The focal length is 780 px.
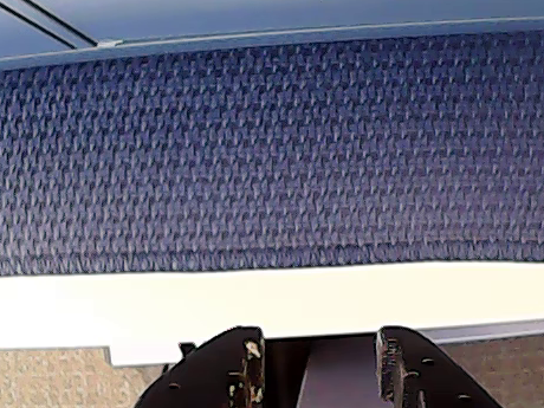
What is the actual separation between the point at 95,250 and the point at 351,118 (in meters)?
0.11

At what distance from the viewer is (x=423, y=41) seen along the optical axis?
0.28 meters

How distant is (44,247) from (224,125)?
8.5 cm

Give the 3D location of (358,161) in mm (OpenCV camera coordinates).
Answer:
(32, -16, 287)

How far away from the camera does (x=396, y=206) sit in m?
0.29

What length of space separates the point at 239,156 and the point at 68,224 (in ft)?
0.23

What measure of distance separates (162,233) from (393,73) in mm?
105

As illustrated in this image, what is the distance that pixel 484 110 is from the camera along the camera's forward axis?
0.923 feet

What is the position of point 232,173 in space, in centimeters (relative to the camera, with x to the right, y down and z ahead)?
(-1.5, -1.1, 29.2)

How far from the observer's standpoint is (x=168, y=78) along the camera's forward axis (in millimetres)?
292

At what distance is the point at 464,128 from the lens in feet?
0.93

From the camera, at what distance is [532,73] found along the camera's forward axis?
279mm

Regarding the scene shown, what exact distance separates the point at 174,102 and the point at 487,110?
11.7 cm

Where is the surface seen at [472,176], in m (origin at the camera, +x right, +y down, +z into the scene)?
(0.074, -0.010, 0.284)

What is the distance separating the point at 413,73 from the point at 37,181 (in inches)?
5.85

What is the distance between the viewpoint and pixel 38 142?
0.30m

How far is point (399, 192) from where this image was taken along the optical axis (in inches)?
11.30

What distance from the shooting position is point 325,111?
28.7 centimetres
